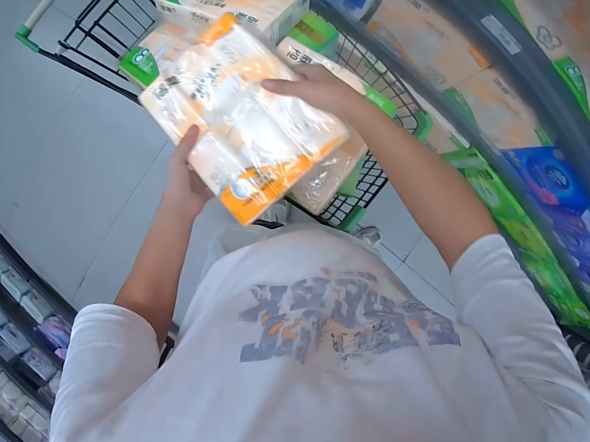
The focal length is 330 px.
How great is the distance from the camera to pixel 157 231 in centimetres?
41.0

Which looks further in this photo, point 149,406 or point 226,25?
point 226,25

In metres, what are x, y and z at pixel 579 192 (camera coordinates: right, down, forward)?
(0.819, -0.084, 0.668)

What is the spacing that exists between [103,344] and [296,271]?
21.4 cm

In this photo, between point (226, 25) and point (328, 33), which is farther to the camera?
point (328, 33)

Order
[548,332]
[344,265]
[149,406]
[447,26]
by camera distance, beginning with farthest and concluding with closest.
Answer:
1. [447,26]
2. [344,265]
3. [548,332]
4. [149,406]

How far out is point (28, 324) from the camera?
1.075m

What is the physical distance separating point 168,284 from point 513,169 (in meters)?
1.075

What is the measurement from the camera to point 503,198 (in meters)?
1.131

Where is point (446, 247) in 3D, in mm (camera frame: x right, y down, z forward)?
(168, 29, 335)

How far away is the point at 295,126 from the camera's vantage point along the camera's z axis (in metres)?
0.433

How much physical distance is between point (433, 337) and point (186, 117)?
423 mm

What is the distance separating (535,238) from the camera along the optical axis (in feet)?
3.768

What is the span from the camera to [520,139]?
759mm

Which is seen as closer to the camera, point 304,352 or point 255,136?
point 304,352

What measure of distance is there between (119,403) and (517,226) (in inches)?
60.26

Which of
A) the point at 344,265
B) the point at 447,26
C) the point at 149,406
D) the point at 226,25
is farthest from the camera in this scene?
the point at 447,26

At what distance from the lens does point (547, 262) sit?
47.10 inches

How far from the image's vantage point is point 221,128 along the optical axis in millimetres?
441

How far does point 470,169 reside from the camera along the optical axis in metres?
1.145

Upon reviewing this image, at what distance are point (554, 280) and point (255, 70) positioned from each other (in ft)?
5.482

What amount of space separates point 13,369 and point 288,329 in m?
1.354

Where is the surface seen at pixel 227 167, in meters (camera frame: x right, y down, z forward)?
(-0.094, -0.075, 0.448)
